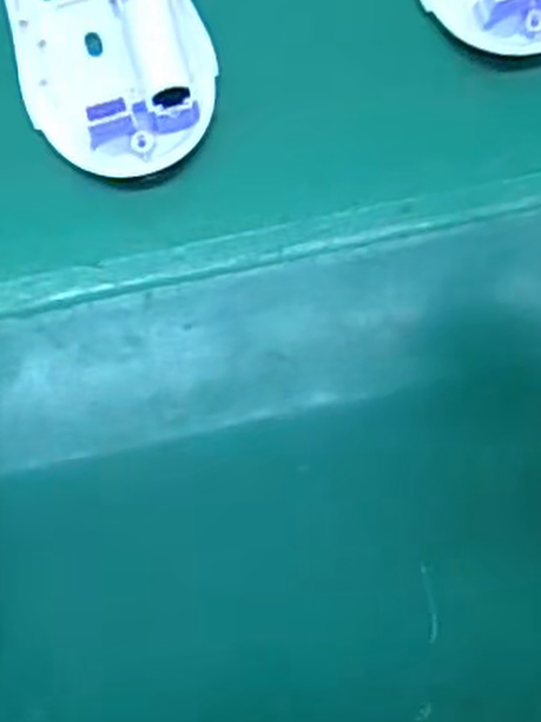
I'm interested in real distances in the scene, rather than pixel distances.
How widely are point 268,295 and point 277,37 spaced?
0.09 metres

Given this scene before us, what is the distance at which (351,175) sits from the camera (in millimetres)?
320

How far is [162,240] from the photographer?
312 mm

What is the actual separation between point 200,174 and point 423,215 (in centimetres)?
7.7

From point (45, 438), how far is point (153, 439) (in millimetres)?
35

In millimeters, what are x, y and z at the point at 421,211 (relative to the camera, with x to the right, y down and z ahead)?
(51, -49, 317)

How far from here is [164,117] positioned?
30.2cm

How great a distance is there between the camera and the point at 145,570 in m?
0.28

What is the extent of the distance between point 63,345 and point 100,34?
0.11 meters

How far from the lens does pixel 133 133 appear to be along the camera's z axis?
0.999 feet

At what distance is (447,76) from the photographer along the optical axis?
12.76 inches

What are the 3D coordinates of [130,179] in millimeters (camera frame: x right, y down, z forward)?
(-47, -59, 312)

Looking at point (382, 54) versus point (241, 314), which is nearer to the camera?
point (241, 314)

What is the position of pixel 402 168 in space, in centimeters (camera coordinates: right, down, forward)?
(4.5, -6.4, 32.0)

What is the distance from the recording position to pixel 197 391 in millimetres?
292

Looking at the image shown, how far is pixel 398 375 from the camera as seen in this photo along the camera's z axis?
0.29 metres

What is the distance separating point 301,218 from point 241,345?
0.05 m

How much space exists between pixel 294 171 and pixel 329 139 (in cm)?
1.6

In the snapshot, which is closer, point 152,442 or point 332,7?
point 152,442

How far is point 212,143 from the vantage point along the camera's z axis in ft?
1.05

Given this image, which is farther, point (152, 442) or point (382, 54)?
point (382, 54)
